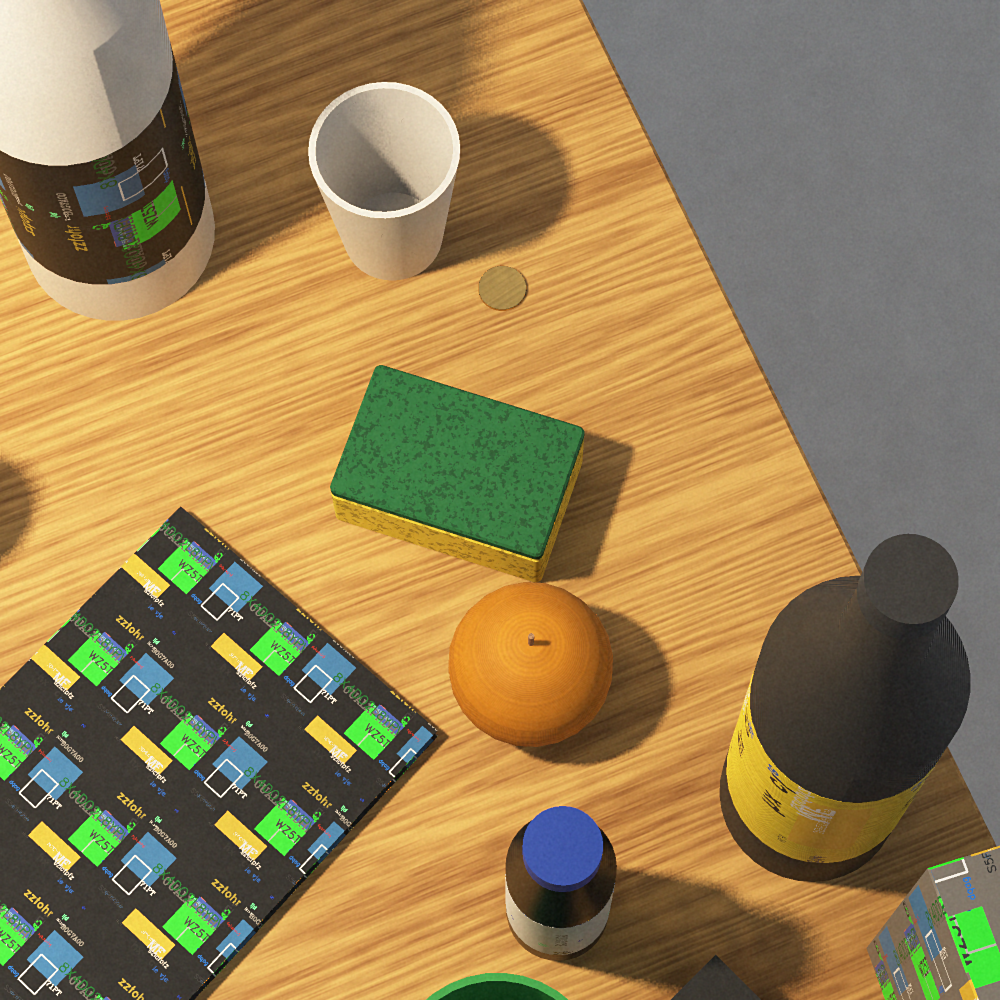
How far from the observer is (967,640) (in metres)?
1.858

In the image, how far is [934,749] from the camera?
90.7 cm

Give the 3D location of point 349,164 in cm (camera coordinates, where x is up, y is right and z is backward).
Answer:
(15.0, -6.8, -115.2)

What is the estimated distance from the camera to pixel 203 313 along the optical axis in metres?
1.172

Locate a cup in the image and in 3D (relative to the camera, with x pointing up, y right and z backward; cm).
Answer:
[386,172], at (14.9, -5.2, -117.2)

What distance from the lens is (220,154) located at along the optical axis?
1.198 m

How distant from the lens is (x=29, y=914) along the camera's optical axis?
3.511ft

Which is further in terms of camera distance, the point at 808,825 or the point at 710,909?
the point at 710,909

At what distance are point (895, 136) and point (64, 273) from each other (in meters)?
1.015

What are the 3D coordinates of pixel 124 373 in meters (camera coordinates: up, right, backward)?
(0.057, -0.170, -1.162)

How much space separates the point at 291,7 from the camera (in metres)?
1.224

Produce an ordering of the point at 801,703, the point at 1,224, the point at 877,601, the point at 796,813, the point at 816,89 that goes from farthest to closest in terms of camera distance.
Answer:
the point at 816,89, the point at 1,224, the point at 796,813, the point at 801,703, the point at 877,601

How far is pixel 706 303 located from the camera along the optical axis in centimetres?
117.2

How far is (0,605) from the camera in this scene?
1.126m

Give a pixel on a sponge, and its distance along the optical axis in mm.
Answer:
(457,473), 1103 mm

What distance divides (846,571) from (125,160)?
35.9 cm

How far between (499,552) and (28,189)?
0.249 meters

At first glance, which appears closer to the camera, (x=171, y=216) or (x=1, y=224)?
(x=171, y=216)

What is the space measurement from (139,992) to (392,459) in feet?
0.812
